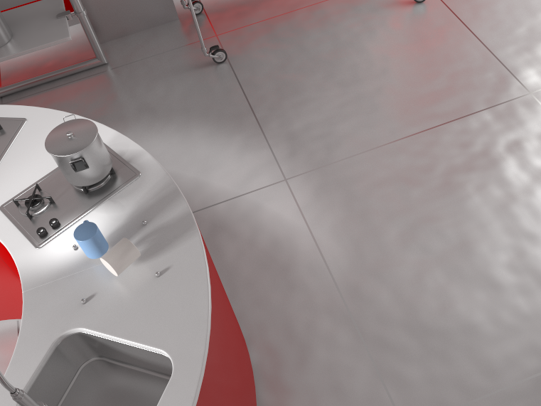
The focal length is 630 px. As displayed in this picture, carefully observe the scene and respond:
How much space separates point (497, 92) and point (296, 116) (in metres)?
1.17

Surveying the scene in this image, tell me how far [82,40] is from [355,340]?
3.13 metres

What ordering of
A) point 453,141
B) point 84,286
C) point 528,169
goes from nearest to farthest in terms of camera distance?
point 84,286
point 528,169
point 453,141

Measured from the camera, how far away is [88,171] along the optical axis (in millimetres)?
2275

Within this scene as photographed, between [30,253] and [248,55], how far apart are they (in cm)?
243

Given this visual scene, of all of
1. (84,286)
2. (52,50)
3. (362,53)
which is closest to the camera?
(84,286)

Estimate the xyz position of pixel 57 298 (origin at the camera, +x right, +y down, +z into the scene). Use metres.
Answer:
(-0.69, 0.31, 2.06)

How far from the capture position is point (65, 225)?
2.26 metres

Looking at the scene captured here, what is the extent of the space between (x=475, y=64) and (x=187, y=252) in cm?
250

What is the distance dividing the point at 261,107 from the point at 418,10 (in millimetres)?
1331

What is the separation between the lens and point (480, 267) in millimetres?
2882

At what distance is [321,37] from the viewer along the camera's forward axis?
4.24 meters

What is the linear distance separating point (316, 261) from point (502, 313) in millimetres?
896

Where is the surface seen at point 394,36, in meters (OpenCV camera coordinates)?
(0.81, -1.08, 4.12)

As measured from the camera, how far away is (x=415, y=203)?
3.19 m

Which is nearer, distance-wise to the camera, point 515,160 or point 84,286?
point 84,286

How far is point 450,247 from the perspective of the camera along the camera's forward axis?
2981mm

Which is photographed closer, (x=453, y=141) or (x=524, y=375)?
(x=524, y=375)

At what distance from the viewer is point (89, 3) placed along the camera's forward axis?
4.37 meters

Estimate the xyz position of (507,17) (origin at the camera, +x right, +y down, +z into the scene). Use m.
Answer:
(1.54, -1.20, 4.06)

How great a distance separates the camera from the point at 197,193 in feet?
11.5

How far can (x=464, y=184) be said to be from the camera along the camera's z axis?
3219mm

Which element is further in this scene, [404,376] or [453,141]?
[453,141]
